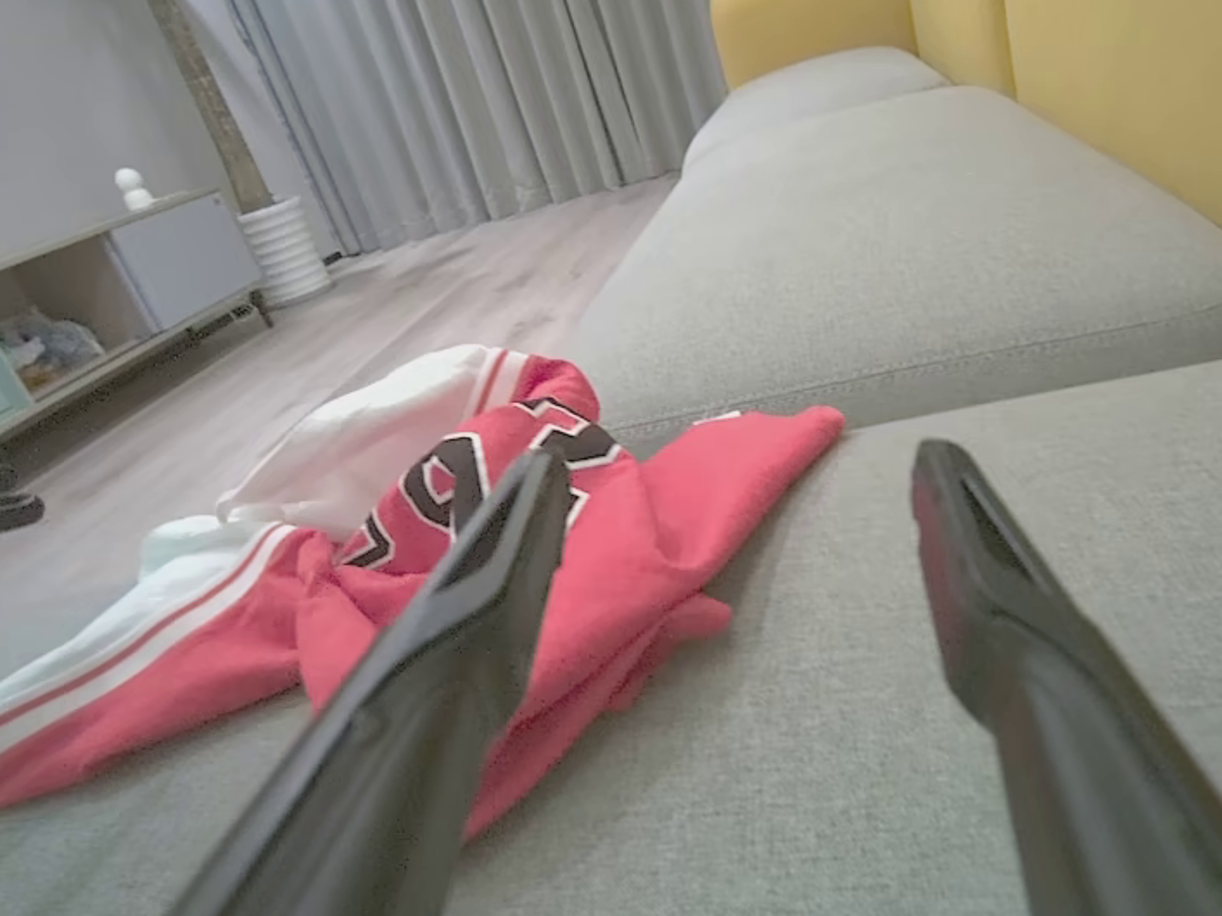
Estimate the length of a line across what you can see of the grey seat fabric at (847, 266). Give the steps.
Physical span ≈ 48.8 cm
Opposite edges: (585, 316), (1182, 203)
Span in the image = sqrt((1182 - 585)^2 + (316 - 203)^2) = 608 px
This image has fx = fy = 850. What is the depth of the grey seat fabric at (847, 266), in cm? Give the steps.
Distance from the camera = focal length * physical span / span in the image = 850 * 48.8 / 608 = 68.2 cm
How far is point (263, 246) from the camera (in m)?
3.028
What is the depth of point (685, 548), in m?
0.284
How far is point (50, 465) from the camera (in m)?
2.089
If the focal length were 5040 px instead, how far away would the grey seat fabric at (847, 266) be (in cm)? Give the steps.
Distance from the camera = focal length * physical span / span in the image = 5040 * 48.8 / 608 = 404.5 cm
